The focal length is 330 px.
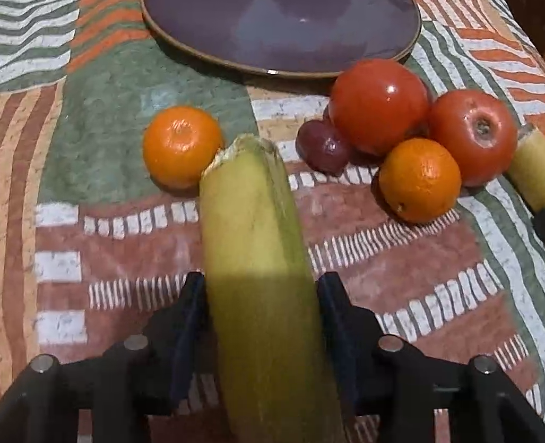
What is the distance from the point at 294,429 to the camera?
0.260 feet

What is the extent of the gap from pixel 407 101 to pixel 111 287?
0.143 m

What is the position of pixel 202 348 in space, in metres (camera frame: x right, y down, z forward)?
(-0.025, 0.046, 0.109)

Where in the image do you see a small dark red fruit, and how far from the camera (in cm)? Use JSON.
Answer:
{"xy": [325, 146], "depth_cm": 13.9}

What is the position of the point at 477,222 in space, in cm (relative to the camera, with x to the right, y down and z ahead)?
(10.3, 0.2, 14.0)

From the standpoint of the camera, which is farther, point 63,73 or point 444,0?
point 444,0

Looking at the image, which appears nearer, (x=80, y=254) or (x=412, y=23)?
(x=80, y=254)

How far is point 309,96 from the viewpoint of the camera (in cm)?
16.2

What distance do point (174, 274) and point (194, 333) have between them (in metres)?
0.035

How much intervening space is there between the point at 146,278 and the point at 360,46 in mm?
173

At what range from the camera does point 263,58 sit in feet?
0.517

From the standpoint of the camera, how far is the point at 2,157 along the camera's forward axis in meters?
0.125

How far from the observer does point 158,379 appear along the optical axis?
6.9cm

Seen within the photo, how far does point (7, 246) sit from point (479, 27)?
1.244ft

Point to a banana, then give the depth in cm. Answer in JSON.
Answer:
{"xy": [257, 259], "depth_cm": 9.8}

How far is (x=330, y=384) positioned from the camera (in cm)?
9.3

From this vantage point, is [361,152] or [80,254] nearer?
[80,254]

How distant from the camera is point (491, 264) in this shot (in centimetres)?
12.9

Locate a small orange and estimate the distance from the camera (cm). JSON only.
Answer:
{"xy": [420, 180], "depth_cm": 12.2}

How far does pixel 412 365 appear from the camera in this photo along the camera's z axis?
0.226 ft
